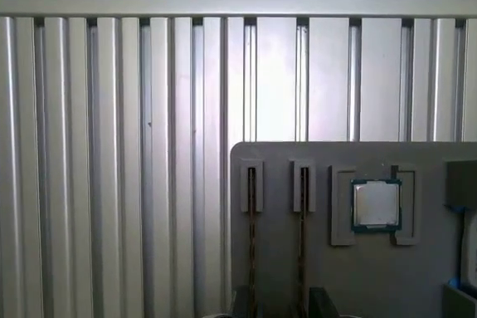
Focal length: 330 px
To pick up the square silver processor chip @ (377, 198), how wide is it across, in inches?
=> 1.3
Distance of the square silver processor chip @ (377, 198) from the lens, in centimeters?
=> 23.1
